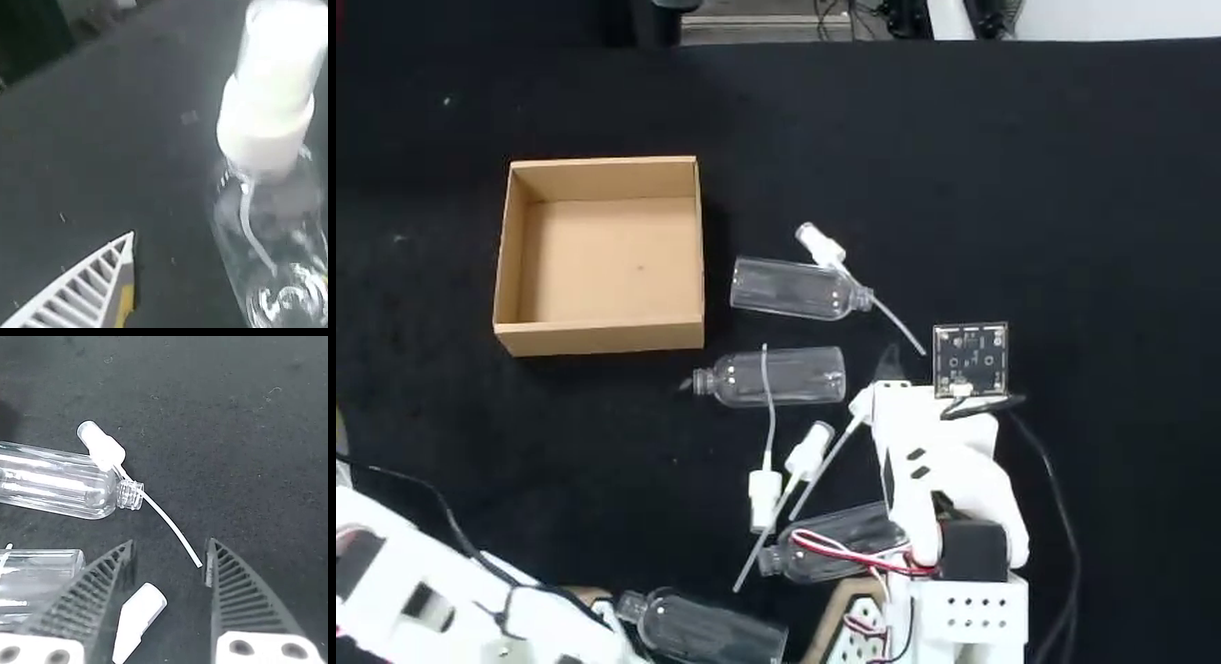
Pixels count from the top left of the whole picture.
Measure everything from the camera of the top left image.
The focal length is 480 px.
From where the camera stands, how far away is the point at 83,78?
1.311 ft

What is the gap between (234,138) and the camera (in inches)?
4.89

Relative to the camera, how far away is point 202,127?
31.1 centimetres

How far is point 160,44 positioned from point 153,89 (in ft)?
0.203

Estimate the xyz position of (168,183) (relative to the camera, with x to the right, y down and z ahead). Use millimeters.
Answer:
(3, 12, 284)

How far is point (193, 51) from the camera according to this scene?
38.0cm

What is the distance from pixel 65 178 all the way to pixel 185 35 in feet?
0.545

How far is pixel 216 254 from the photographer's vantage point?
0.239 meters

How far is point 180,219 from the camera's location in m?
0.262

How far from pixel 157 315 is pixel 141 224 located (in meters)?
0.058

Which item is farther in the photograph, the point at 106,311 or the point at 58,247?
the point at 58,247

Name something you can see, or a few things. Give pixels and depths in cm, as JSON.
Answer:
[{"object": "capped bottle", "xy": [272, 126], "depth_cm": 11.6}]

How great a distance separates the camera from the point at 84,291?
0.106 metres

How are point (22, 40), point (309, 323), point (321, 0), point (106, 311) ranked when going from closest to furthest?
point (106, 311) < point (309, 323) < point (321, 0) < point (22, 40)

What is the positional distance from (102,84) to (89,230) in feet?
0.484

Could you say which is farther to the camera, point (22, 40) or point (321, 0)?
point (22, 40)

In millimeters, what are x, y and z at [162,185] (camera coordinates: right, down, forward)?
(-1, 13, 284)

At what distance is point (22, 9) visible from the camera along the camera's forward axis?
1.409 metres
